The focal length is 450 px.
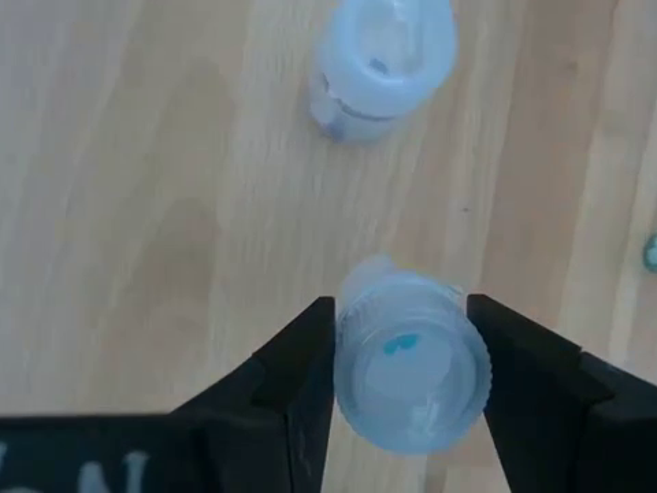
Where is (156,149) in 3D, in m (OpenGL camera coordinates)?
(-0.059, 0.034, -0.157)

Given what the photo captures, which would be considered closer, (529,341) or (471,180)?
(529,341)

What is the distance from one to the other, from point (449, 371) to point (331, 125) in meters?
0.10

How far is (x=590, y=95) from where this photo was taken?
21.8 centimetres

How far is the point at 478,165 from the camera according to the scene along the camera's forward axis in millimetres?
169

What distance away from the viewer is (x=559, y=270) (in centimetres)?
22.2

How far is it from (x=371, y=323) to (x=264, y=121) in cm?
9.8

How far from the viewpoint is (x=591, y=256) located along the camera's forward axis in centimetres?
22.4

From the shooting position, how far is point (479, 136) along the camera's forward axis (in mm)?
168

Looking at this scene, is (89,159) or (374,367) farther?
(89,159)

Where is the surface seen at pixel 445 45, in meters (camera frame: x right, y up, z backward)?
(0.028, 0.048, -0.102)

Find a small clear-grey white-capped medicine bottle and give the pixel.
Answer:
[411, 362]

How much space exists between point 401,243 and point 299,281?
1.63 inches

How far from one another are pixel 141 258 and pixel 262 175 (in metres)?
0.05

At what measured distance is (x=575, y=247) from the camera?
0.22 metres

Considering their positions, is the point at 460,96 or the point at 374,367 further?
the point at 460,96

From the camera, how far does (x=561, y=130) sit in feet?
0.71

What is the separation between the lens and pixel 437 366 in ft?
0.28
